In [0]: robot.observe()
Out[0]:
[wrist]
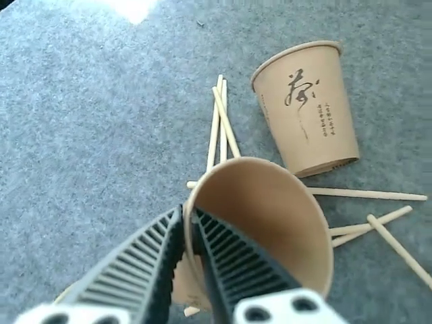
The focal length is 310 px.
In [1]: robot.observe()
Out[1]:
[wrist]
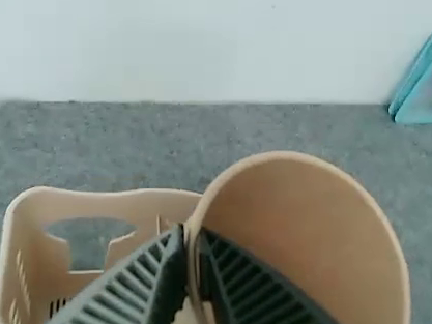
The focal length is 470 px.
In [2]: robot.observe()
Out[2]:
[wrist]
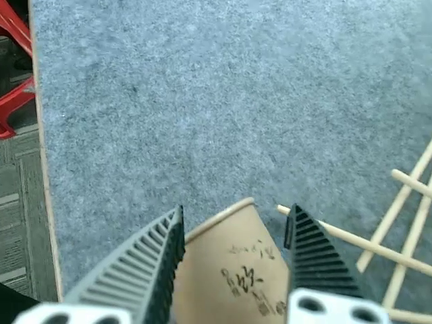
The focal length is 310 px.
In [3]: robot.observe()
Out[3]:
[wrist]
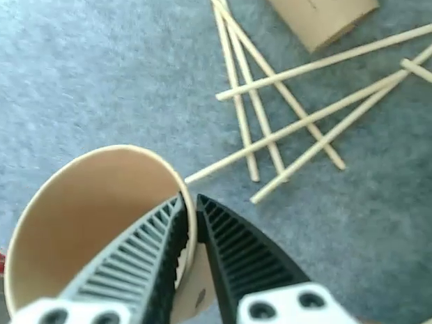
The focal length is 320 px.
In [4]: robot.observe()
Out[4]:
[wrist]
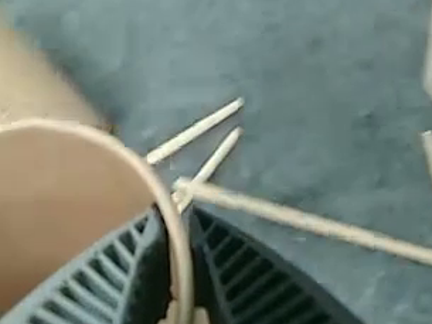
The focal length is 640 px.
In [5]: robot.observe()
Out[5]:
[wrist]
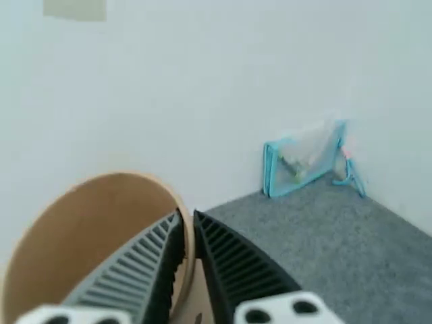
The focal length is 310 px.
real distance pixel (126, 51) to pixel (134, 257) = 347 millimetres
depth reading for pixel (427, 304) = 407 millimetres
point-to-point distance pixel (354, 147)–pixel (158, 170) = 414 millimetres
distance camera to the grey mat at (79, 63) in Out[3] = 267 millimetres
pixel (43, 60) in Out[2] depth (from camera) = 196 millimetres
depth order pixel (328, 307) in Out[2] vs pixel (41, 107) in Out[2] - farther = Pixel (41, 107) in Out[2]
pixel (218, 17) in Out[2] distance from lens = 207 millimetres
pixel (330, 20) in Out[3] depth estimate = 200 millimetres
